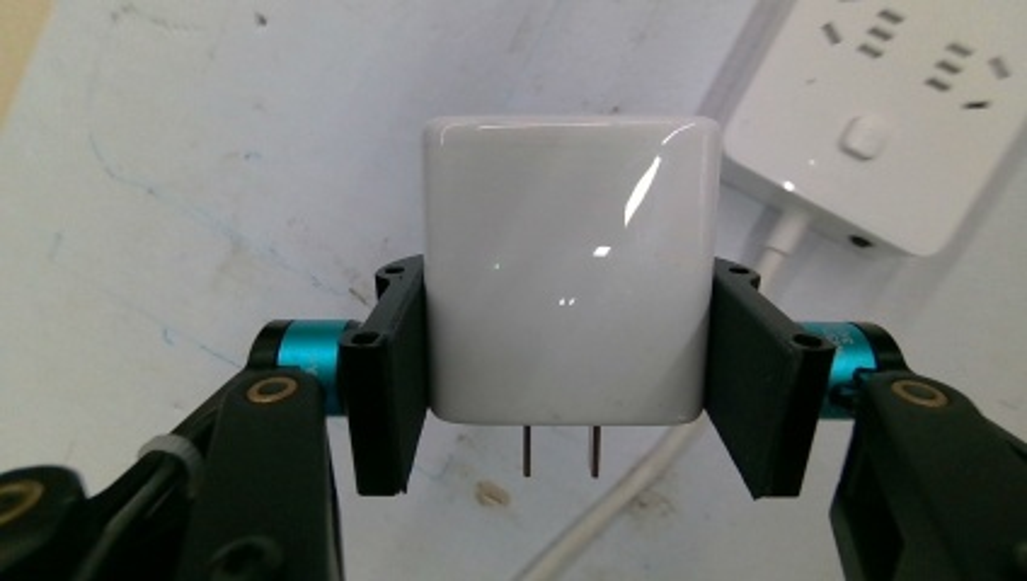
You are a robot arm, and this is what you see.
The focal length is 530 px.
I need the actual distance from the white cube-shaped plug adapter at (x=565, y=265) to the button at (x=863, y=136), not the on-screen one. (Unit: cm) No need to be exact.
15 cm

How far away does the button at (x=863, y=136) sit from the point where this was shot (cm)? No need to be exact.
18 cm

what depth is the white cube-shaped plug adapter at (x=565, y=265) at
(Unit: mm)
88 mm

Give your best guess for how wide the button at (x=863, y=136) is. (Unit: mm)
14 mm

